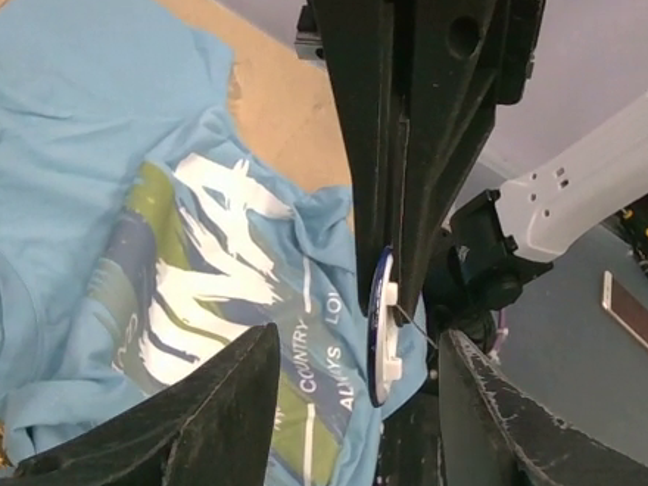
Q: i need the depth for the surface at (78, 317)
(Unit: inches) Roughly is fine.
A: 15
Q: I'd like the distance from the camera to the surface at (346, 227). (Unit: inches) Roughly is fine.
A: 23
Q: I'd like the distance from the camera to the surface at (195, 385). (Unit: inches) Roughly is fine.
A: 4
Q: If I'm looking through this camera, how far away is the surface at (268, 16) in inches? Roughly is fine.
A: 29
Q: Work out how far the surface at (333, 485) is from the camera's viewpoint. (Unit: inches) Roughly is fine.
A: 18
